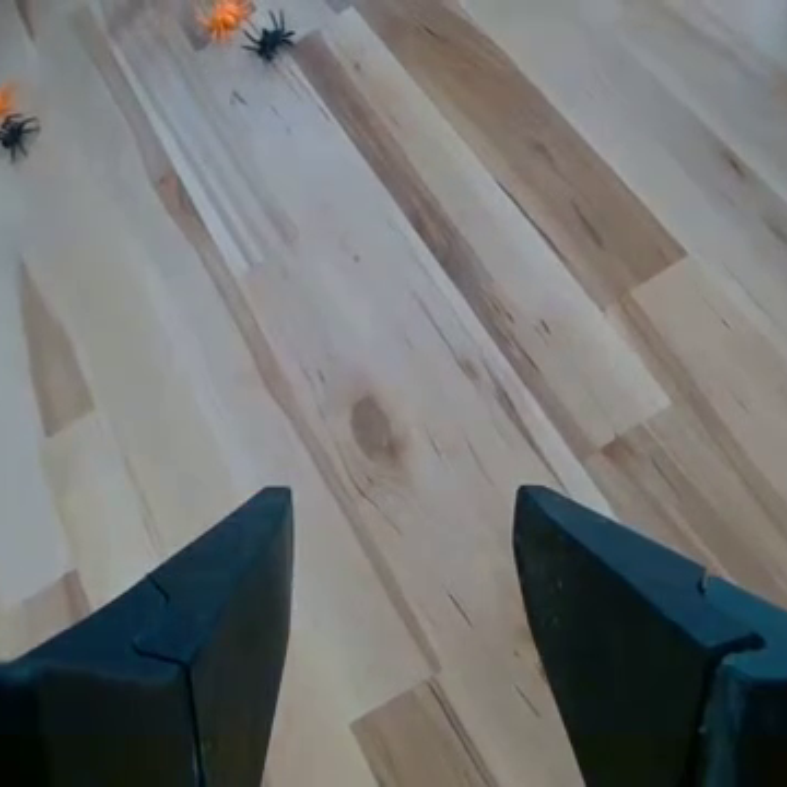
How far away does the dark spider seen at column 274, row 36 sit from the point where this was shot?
Approx. 404 mm.
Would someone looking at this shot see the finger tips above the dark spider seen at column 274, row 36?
No.
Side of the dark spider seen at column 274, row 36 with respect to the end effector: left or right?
Left.
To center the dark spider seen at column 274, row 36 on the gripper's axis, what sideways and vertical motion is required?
Left 53 mm, then up 105 mm.
